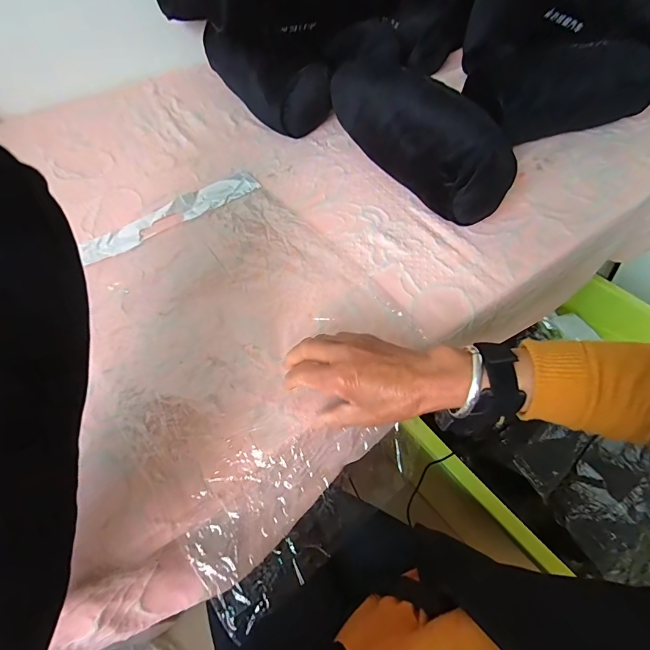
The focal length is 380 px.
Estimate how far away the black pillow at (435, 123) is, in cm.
56.6
